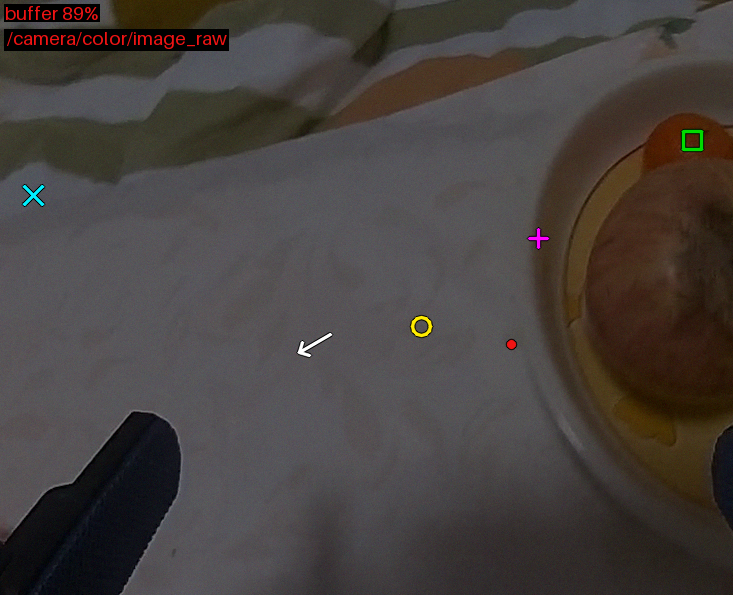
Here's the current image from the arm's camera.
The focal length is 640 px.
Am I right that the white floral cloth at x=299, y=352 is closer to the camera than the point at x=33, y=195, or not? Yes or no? Yes
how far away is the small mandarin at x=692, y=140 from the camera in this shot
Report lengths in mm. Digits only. 195
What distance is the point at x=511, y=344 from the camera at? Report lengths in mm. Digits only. 211
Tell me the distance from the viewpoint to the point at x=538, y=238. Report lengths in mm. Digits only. 192
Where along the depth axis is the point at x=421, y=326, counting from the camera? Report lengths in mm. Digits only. 218
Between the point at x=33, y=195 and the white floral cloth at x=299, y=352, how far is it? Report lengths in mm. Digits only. 385
